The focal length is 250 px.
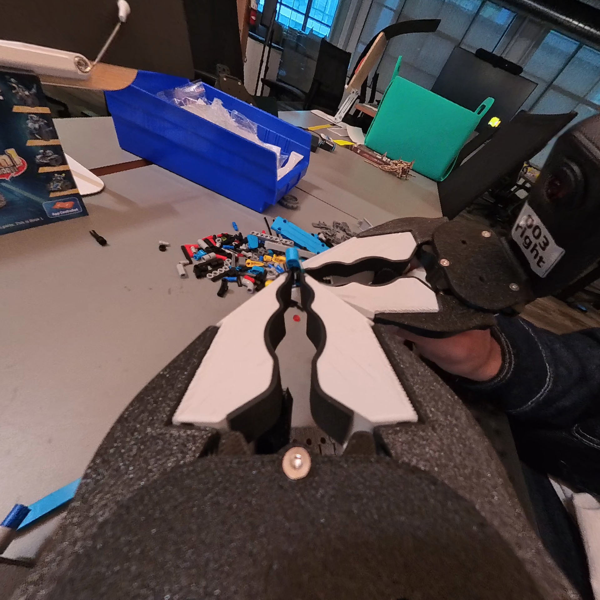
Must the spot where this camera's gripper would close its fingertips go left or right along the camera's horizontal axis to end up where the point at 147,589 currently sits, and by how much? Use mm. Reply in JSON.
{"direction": "left", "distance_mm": 23}

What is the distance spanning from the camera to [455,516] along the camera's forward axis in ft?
0.146

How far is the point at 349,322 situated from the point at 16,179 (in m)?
0.338

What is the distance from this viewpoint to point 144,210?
1.104ft

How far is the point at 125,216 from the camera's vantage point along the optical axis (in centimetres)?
31.8

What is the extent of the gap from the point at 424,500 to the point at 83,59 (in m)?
0.389

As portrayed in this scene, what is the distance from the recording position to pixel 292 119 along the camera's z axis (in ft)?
3.499

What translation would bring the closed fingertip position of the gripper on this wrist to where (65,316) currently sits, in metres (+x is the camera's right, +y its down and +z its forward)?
(-0.196, 0.028, 0.058)

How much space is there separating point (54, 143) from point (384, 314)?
0.349 meters

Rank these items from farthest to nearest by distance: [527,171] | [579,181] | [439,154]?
1. [527,171]
2. [439,154]
3. [579,181]

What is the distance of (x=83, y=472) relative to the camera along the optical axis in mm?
152

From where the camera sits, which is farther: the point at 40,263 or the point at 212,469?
the point at 40,263

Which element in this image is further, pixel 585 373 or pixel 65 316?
pixel 585 373

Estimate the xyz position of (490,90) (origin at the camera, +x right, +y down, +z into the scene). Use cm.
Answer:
(320.3, -351.2, 422.6)

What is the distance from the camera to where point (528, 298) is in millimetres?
157

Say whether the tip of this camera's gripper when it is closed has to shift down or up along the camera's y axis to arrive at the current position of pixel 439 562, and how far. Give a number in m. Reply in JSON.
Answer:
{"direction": "down", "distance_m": 0.056}

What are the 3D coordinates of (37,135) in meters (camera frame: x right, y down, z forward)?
(-0.245, -0.153, 0.235)

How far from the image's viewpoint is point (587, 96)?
14.445 feet

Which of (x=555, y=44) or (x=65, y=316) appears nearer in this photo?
(x=65, y=316)

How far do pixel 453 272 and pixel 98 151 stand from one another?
1.726 feet

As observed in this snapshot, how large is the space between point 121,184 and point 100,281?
19.6 cm

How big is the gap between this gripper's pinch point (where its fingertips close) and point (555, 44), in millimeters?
7298

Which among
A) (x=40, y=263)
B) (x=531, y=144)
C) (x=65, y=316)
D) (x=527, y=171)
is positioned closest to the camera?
(x=65, y=316)

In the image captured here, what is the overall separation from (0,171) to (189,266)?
6.78 inches

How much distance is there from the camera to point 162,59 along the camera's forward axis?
301 millimetres

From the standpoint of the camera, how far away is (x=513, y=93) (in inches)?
163.55

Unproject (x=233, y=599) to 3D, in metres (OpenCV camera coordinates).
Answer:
(-0.010, 0.043, 0.036)
